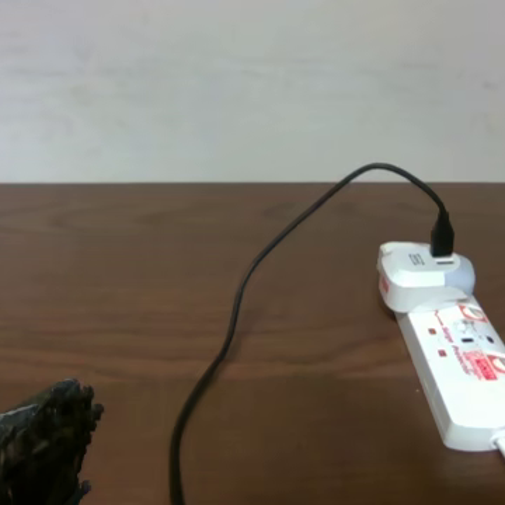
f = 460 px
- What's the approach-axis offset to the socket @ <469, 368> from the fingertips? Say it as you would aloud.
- sixteen centimetres
